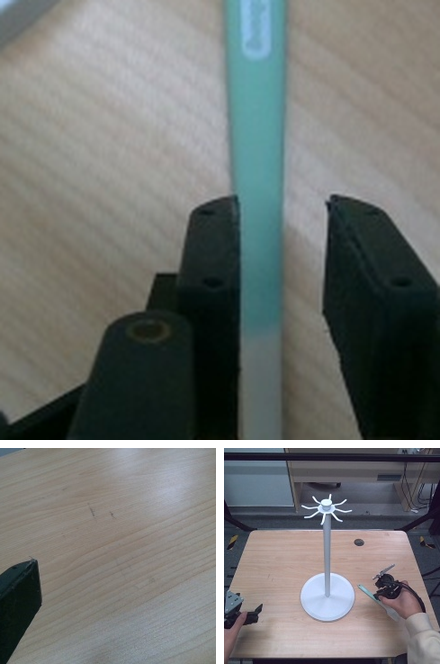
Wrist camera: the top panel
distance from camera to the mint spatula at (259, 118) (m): 0.136
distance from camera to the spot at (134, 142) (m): 0.139
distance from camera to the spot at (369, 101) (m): 0.140
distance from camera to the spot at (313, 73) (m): 0.141
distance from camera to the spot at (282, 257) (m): 0.135
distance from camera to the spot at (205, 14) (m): 0.141
